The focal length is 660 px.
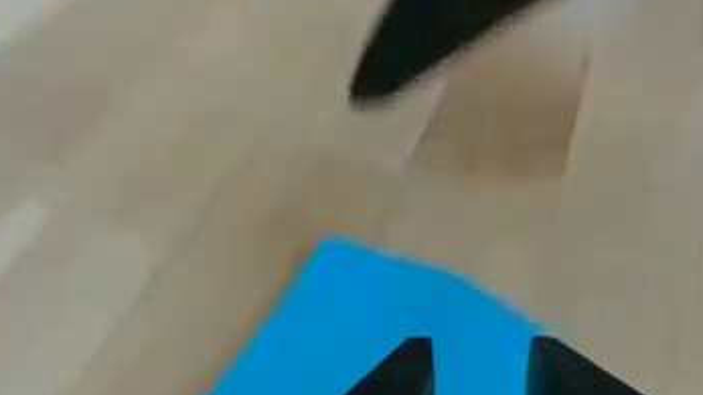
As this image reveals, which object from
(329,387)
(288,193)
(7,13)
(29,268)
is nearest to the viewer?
(329,387)

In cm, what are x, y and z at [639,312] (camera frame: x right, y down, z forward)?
(8.1, 3.2, 17.6)

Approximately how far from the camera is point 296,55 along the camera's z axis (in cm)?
24.3

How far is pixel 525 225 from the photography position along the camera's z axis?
19.5 centimetres

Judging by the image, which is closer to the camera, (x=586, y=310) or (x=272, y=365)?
(x=272, y=365)

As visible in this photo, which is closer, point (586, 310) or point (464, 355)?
point (464, 355)

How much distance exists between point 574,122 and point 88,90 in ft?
0.537

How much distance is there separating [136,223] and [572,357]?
0.424 feet

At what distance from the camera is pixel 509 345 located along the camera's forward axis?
0.515 feet

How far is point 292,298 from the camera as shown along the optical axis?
0.166 metres

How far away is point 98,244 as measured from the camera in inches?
6.97

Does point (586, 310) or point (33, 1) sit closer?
point (586, 310)

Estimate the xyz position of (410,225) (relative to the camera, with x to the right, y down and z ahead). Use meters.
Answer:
(0.018, 0.008, 0.191)

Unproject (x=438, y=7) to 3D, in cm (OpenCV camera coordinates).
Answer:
(1.8, -3.8, 13.5)

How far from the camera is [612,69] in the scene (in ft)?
0.848

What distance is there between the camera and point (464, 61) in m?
0.251

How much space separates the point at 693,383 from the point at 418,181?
9.7 cm

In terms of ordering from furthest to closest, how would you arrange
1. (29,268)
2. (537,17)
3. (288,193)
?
(537,17), (288,193), (29,268)

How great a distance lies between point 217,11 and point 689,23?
0.205 metres

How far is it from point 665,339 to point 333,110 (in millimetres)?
125

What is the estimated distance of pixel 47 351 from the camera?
15.4cm

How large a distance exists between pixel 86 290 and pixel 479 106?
0.141 meters

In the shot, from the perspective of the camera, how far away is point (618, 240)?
0.639ft
